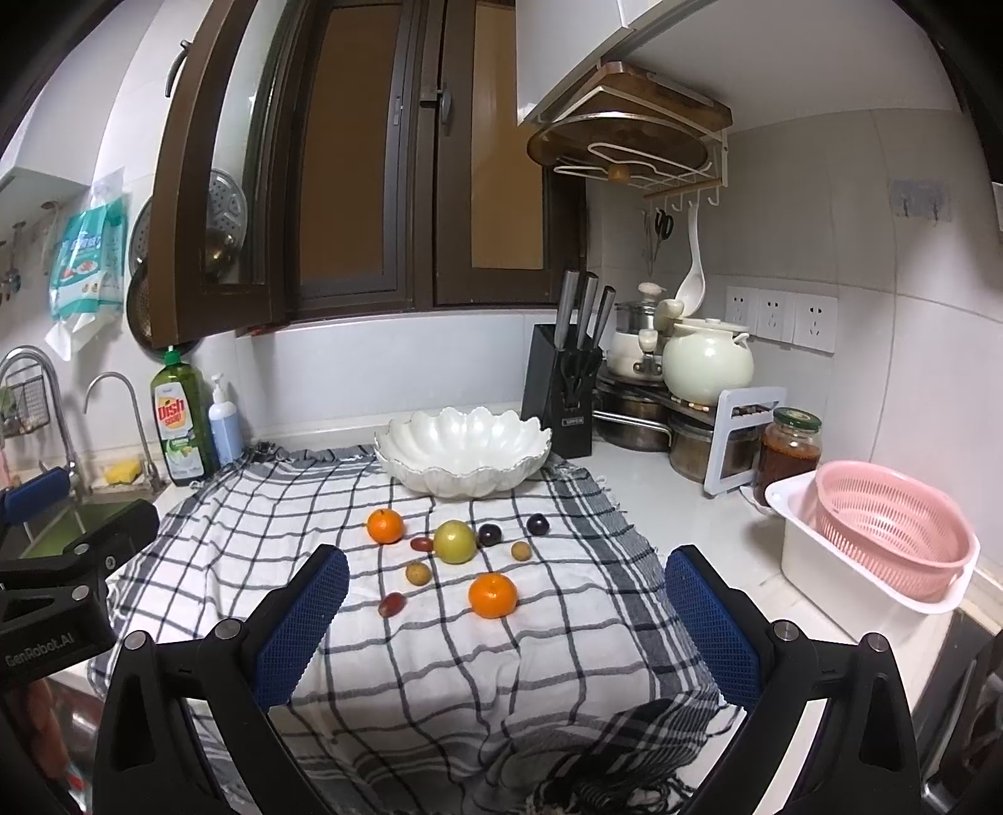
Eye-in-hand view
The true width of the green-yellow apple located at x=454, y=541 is 4.7 cm.
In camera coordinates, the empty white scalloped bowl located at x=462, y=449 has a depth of 70.0 cm.
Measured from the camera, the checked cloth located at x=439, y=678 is 26.2 cm away.
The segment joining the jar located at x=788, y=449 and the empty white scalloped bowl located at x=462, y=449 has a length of 54.5 cm.
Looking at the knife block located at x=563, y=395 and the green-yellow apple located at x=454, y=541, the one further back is the knife block.
